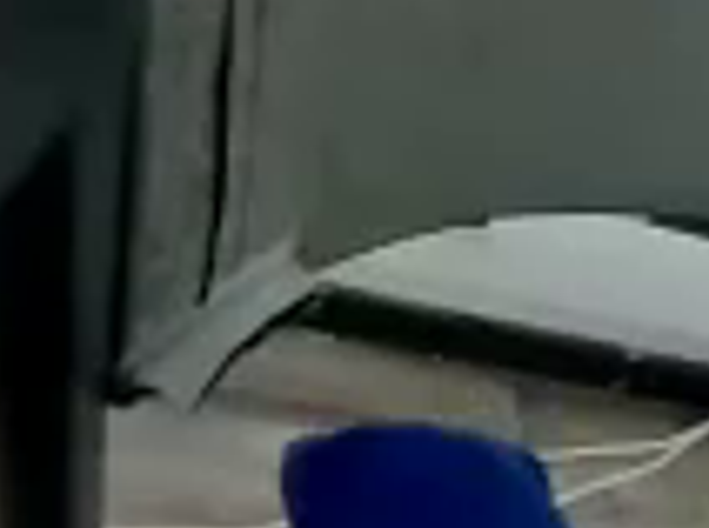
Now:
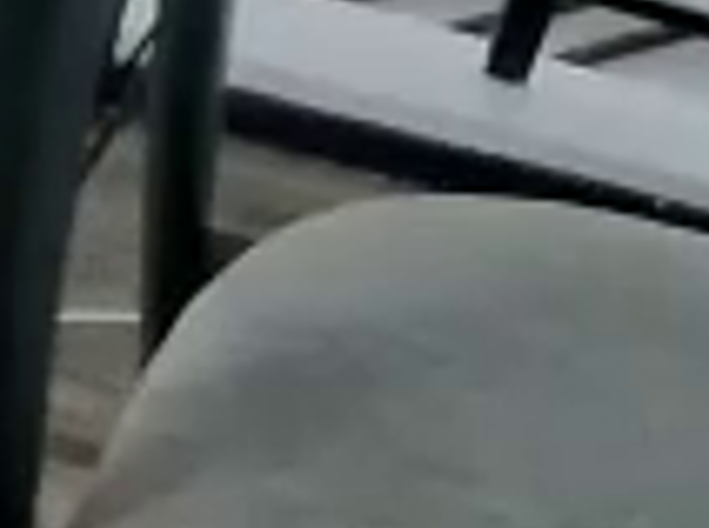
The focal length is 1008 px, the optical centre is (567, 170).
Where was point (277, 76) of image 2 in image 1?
hidden
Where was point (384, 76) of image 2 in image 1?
hidden
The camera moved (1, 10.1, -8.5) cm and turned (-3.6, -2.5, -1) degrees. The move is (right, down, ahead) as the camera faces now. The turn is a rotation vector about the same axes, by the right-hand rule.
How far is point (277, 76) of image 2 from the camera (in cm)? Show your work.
In image 1: hidden, so can't triangulate
Depth ≈ 109.8 cm
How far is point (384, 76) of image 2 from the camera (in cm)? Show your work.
In image 1: hidden, so can't triangulate
Depth ≈ 117.2 cm
